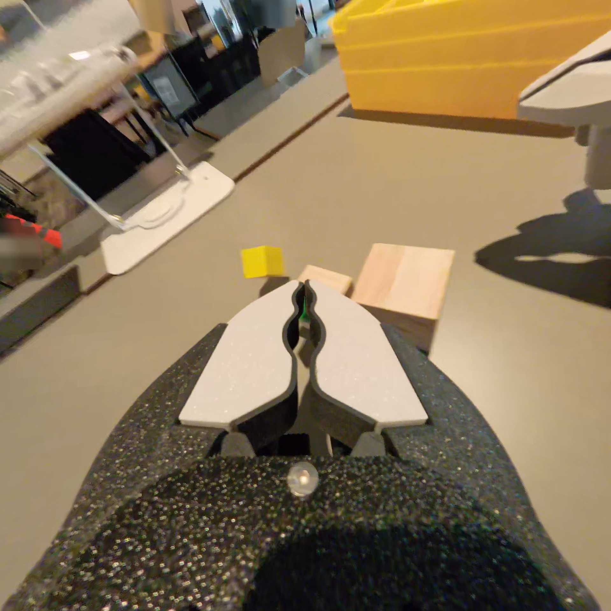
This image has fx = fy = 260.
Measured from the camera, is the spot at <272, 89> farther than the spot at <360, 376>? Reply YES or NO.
YES.

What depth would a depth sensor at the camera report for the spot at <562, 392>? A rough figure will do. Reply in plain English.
Seen from the camera, the spot at <562, 392> lies at a depth of 6 inches.

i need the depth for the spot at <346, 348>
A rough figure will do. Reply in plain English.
The spot at <346, 348> appears at a camera distance of 3 inches.

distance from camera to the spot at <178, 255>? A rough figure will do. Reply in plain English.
The camera sees the spot at <178, 255> at a depth of 14 inches.

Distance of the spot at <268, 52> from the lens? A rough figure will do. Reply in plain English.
In this image, the depth of the spot at <268, 52> is roughly 57 inches.

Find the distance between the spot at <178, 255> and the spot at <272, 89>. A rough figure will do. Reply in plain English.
A string stretched from the spot at <178, 255> to the spot at <272, 89> would measure 76 inches.

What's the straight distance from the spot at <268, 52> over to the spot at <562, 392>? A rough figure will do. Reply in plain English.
The direct distance between the spot at <268, 52> and the spot at <562, 392> works out to 79 inches.

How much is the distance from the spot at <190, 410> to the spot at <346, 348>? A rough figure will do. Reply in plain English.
Going straight from the spot at <190, 410> to the spot at <346, 348> covers 2 inches.

